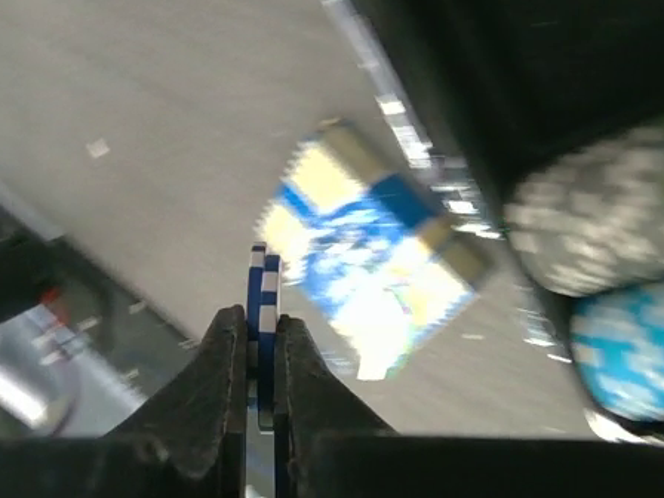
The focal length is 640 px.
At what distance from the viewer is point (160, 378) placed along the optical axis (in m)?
0.48

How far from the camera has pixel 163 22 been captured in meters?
0.32

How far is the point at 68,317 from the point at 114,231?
139 mm

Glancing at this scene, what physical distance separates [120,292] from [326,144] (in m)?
0.27

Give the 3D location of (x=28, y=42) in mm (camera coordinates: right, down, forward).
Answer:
(-202, -138, 410)

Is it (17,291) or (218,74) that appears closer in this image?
(218,74)

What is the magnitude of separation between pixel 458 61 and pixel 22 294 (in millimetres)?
426

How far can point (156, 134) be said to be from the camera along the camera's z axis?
362 mm

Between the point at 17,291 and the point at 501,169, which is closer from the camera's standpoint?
the point at 501,169

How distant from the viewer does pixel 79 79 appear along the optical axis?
0.39 metres

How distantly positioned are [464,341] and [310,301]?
8.9cm

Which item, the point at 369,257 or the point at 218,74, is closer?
the point at 369,257

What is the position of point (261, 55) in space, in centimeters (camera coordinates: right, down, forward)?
(-3.2, -8.8, 28.9)

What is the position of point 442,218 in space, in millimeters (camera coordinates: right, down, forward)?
(44, -12, 263)

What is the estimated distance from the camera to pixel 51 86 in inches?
16.34

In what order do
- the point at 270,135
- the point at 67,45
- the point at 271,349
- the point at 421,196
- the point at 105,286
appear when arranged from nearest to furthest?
the point at 271,349, the point at 421,196, the point at 270,135, the point at 67,45, the point at 105,286

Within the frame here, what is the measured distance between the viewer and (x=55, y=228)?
50.0 centimetres

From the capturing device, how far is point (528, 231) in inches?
7.52

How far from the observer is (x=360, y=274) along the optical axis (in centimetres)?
27.3

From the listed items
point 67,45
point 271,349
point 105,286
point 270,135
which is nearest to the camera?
point 271,349

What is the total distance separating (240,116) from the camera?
31.3 cm

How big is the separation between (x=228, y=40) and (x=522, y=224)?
0.568 feet

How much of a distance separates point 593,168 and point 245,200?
197 mm
